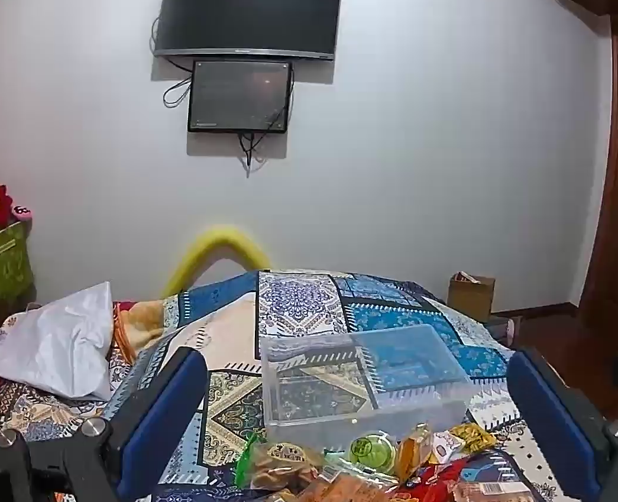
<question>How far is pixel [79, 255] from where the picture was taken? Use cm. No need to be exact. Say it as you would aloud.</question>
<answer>One hundred forty-five centimetres.</answer>
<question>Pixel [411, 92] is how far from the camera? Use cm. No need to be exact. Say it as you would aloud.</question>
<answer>One hundred forty-five centimetres.</answer>
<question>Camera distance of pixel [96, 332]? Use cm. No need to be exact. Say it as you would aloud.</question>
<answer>Eighty-one centimetres.</answer>
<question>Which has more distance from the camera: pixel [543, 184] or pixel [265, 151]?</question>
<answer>Pixel [543, 184].</answer>
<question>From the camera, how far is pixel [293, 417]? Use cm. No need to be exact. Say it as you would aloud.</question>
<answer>Forty-five centimetres.</answer>
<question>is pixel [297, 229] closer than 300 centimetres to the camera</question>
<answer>Yes.</answer>
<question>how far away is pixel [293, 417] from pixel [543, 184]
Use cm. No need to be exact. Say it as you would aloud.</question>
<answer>One hundred eighty-seven centimetres.</answer>
